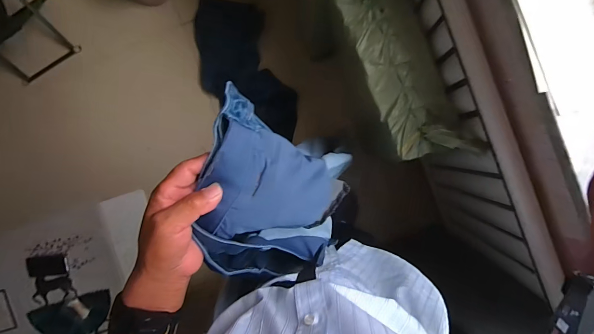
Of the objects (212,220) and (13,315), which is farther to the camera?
(13,315)

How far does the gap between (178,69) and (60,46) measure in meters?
0.613

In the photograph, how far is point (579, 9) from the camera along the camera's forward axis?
0.446 metres

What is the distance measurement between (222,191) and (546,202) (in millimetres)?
640

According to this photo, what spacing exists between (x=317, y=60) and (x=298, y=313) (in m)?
1.198

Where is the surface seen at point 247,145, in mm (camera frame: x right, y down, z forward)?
(-57, -25, 360)

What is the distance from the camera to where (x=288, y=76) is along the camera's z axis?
1.442 meters

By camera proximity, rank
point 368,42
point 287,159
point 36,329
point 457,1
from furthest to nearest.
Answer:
point 36,329 > point 368,42 > point 457,1 > point 287,159

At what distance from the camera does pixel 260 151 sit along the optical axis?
1.226ft

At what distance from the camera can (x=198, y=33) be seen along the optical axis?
56.53 inches

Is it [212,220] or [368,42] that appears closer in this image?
[212,220]

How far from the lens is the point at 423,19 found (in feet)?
2.552

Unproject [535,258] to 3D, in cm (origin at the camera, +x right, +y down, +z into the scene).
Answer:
(48.3, 18.6, 63.6)

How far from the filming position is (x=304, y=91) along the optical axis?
1.447 meters

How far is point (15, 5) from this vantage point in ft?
4.538

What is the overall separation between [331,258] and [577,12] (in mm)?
532

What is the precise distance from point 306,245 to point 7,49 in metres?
1.772

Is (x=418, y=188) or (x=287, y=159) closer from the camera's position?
(x=287, y=159)

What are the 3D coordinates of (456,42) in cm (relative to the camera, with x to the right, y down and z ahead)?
(33.2, -26.0, 65.6)

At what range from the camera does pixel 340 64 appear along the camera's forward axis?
4.337 ft

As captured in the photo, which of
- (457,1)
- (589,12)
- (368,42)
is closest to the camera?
(589,12)

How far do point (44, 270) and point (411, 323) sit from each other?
1396 mm

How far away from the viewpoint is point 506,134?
2.080 ft
